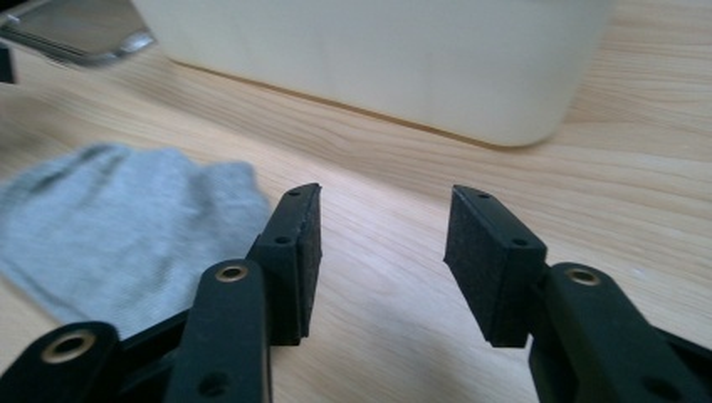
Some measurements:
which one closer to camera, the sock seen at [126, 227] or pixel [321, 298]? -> Pixel [321, 298]
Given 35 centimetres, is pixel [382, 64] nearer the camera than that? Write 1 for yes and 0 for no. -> 1
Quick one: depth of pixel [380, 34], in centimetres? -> 15.6 centimetres
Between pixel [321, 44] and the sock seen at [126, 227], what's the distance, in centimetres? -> 12.3 centimetres
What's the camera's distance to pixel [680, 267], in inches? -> 5.0 inches
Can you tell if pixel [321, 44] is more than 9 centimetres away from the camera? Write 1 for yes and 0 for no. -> 1
